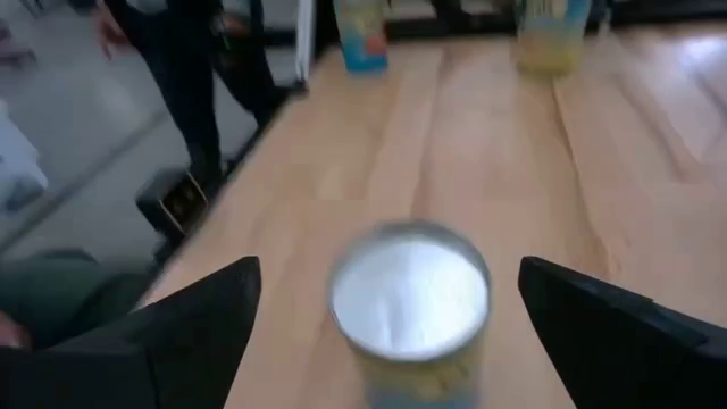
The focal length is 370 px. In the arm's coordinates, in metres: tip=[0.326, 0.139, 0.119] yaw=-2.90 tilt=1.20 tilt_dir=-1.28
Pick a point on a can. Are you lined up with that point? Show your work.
Can: at (411, 298)
Going straight down, the gripper lands at: (406, 343)
Gap right in the picture ≈ 0.004 m
Gap up in the picture ≈ 0.020 m
Picture right, in the arm's axes = (cos(yaw), sin(yaw)) = (cos(-2.90), sin(-2.90)) = (-0.971, -0.239)
Picture up, in the arm's axes = (-sin(yaw), cos(yaw)) = (0.239, -0.971)
Move = gap right × picture right + gap up × picture up = 0.004 × (-0.971, -0.239) + 0.020 × (0.239, -0.971) = (0.001, -0.020) m
Target = tip + move = (0.326, 0.139) + (0.001, -0.020) = (0.327, 0.119) m
Length of the move = √(0.001² + (-0.020)²) = 0.02002 m
Lined up (within 0.02 m)? 0.02002 ≥ 0.02, so no
